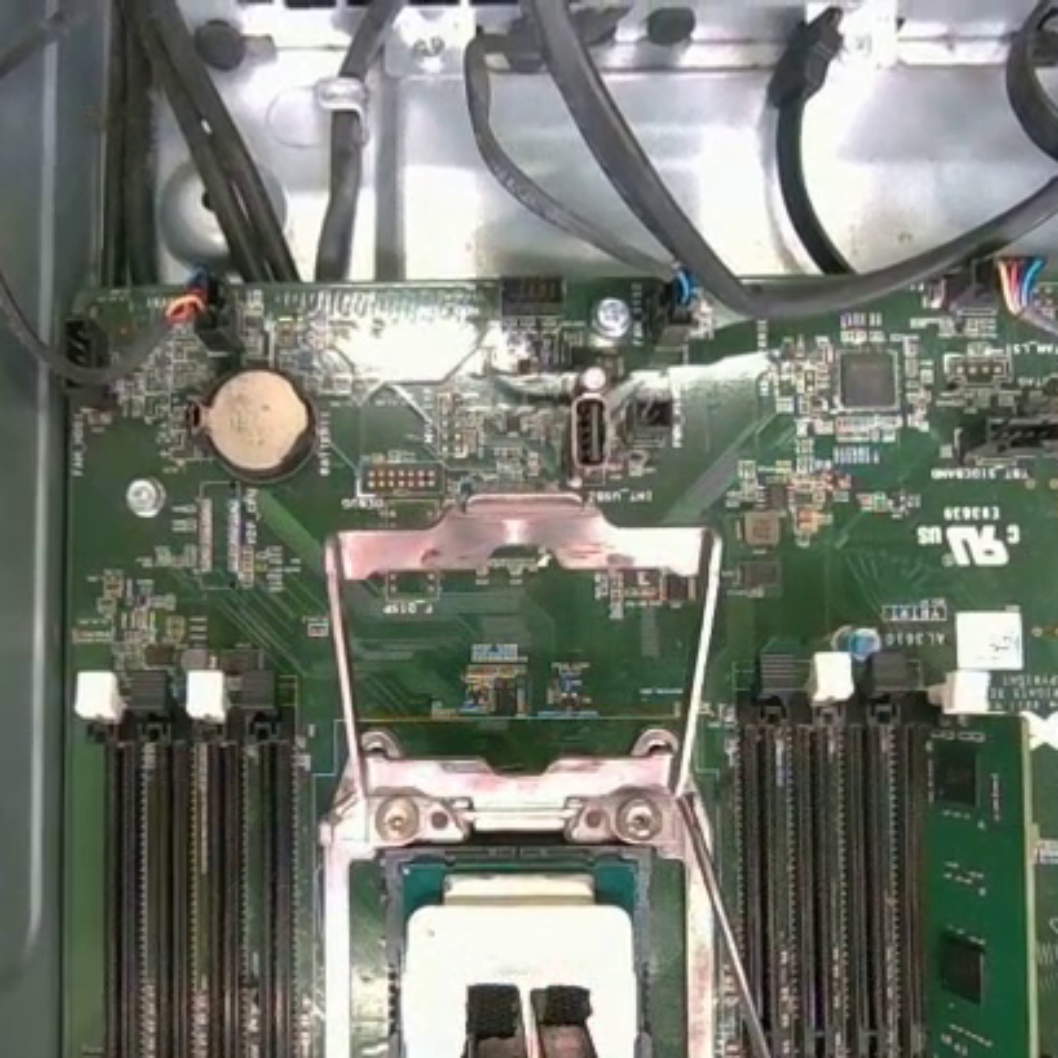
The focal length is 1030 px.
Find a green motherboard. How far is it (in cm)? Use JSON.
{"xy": [891, 521], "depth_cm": 20.5}
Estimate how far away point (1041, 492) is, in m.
0.204
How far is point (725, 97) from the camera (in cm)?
22.3
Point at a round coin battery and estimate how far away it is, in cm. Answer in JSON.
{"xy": [259, 420], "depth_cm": 20.2}
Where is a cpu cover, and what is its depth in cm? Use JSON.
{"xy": [516, 541], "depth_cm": 19.4}
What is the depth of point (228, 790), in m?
0.200
